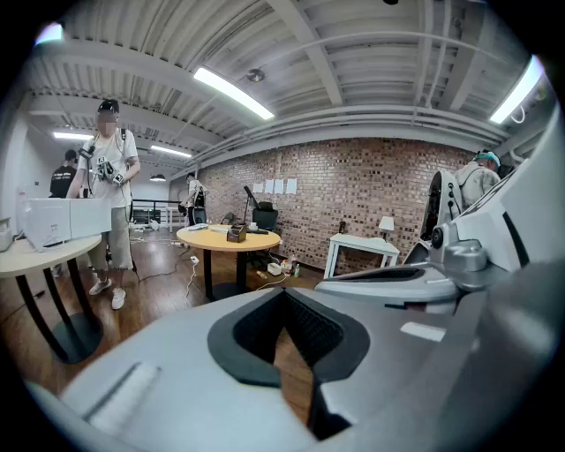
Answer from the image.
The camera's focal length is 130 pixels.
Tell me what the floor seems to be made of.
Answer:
The floor seems to be made of wood.
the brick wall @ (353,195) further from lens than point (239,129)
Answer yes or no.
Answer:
no
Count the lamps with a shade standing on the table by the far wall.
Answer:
One lamp
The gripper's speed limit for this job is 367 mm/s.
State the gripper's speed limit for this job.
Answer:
The gripper's speed limit is 367 mm/s.
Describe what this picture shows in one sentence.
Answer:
A wide-angle view of an indoor workspace with several people, small tables and wooden flooring, seen past a grey and black gripper in the foreground.
